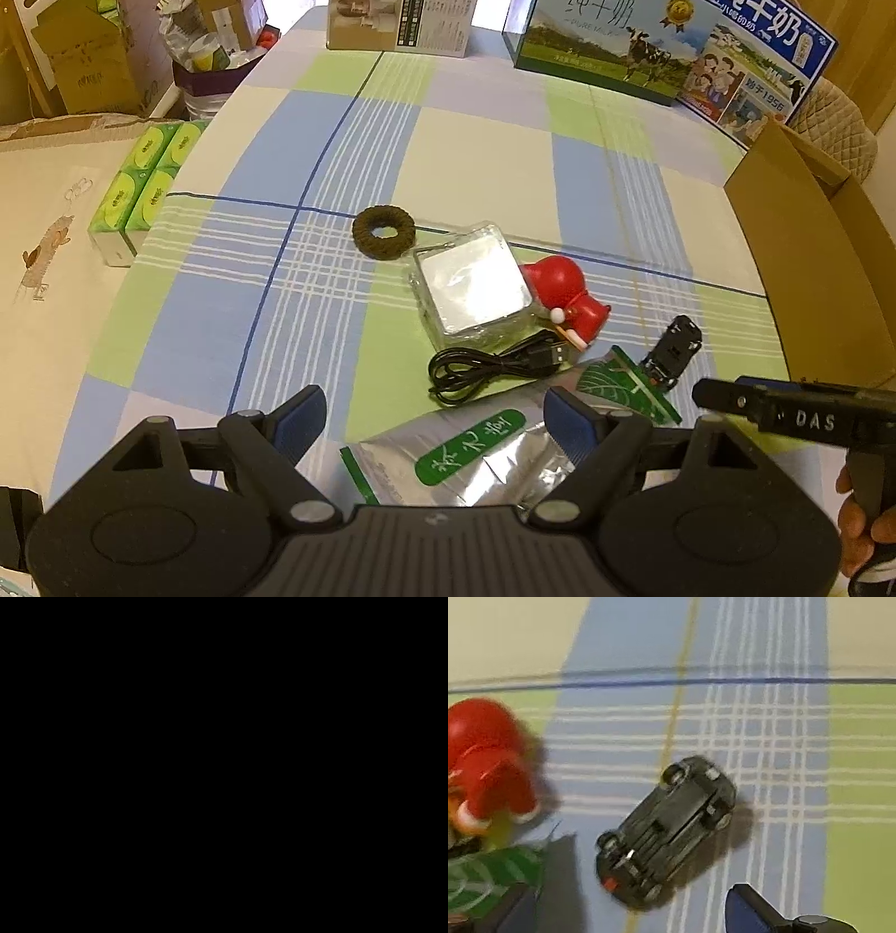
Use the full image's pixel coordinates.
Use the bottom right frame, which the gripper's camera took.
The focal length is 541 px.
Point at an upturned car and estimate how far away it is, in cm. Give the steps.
Location: (668, 834)
Edges: (607, 891), (721, 769)
Size in the image = √((721 − 607)² + (891 − 769)²) = 167 px
Physical size ≈ 6.7 cm
Depth = focal length × physical size / size in the image = 541 × 6.7 / 167 = 21.7 cm
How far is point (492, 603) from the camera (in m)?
0.362
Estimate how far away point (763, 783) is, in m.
0.231
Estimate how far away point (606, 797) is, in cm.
25.1
